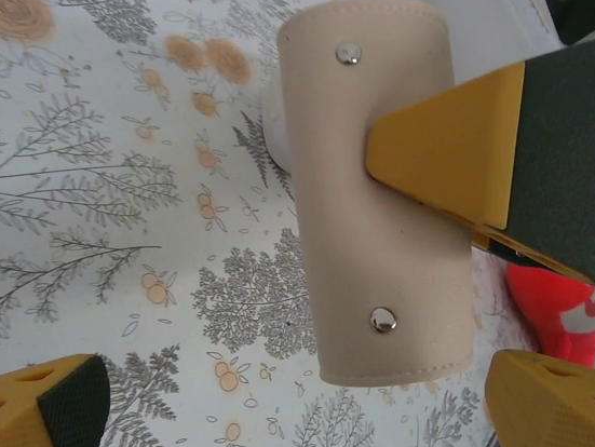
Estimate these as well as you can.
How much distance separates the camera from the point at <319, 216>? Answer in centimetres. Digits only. 11.7
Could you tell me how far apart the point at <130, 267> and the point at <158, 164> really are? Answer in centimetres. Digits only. 6.5
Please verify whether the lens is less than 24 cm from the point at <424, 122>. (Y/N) Y
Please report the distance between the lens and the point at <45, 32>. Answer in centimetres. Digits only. 21.9
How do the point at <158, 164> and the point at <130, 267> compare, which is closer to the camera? point at <130, 267>
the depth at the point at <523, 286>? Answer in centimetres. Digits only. 51.6
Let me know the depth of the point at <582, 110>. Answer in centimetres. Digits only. 8.6
